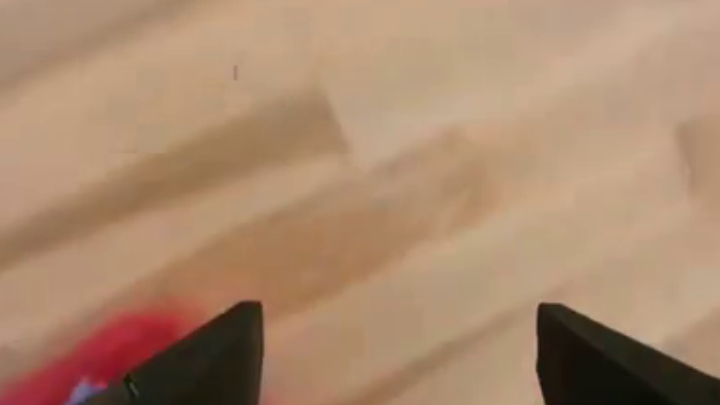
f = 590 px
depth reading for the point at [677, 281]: 11.0 in.
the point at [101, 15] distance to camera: 9.7 in.
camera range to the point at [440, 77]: 10.4 in.
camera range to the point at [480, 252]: 10.6 in.
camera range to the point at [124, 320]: 9.8 in.
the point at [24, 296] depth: 9.6 in.
